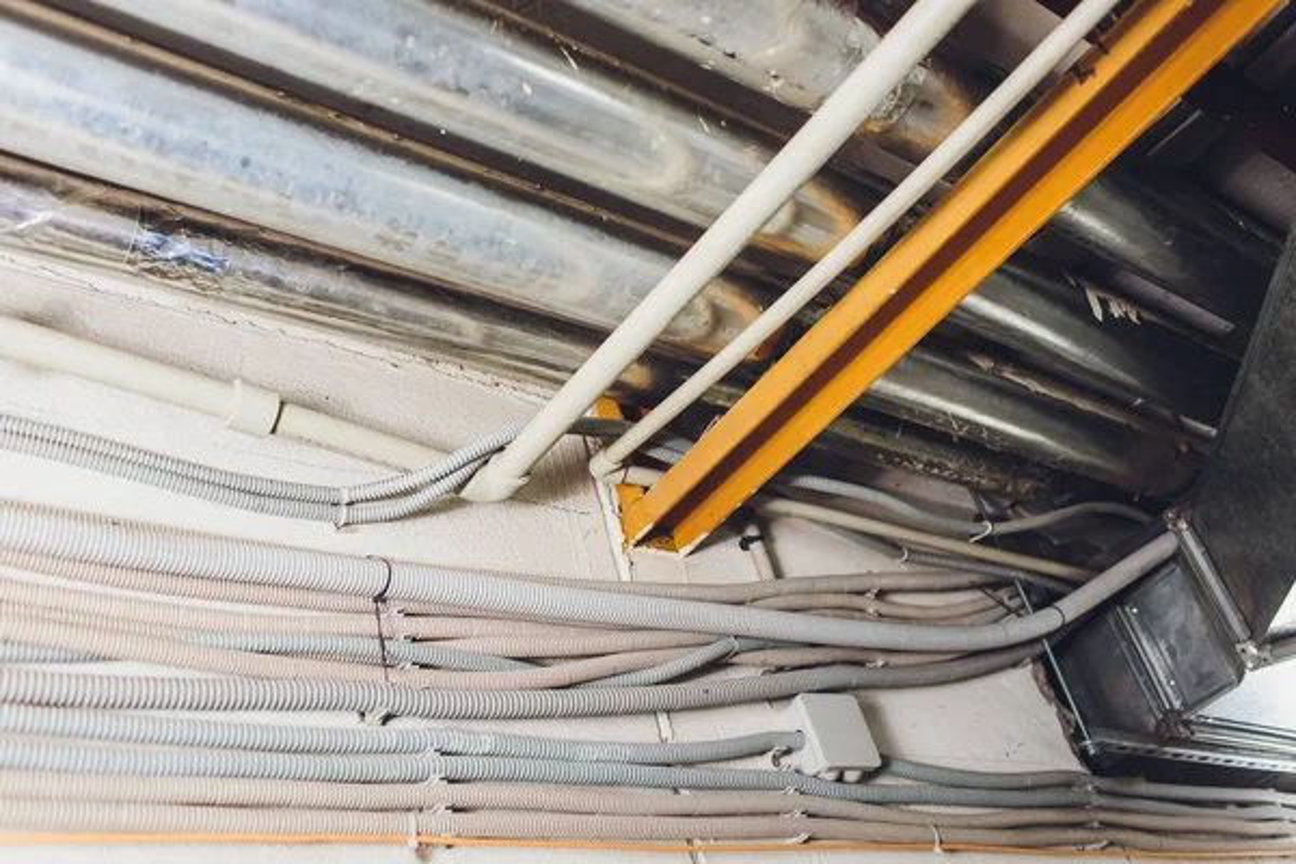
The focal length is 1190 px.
Input: Please work out how wide the white junction box at (832, 737) is.
Output: Roughly 3.4 inches.
Input: What's the distance to the white junction box at (832, 737) from the camera position?
Output: Roughly 45.6 inches.
